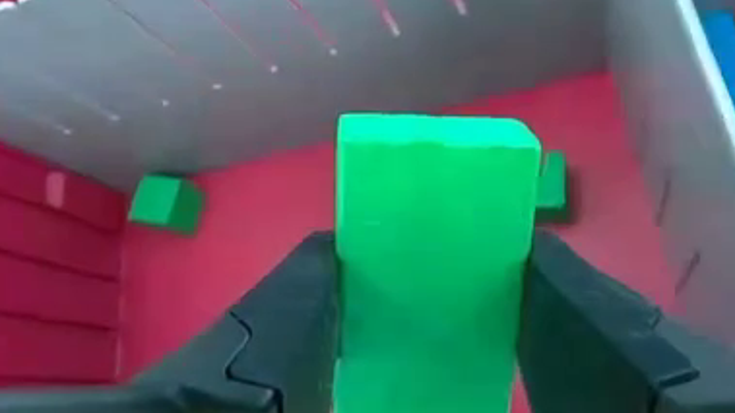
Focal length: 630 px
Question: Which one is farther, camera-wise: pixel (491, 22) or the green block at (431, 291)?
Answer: Pixel (491, 22).

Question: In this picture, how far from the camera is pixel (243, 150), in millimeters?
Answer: About 392 mm.

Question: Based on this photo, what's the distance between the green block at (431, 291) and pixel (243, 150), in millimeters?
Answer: About 304 mm.

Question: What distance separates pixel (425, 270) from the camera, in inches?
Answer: About 4.1 in.

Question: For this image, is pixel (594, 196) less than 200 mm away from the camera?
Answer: No.

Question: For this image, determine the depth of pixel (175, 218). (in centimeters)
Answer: About 39.5 cm.

